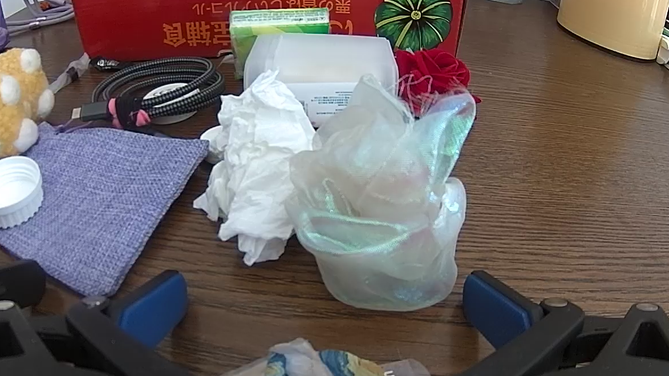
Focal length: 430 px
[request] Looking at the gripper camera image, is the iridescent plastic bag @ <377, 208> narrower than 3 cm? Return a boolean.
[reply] false
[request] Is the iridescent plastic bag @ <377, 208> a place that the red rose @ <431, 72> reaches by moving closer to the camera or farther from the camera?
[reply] closer
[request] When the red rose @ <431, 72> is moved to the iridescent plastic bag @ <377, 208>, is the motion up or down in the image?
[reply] down
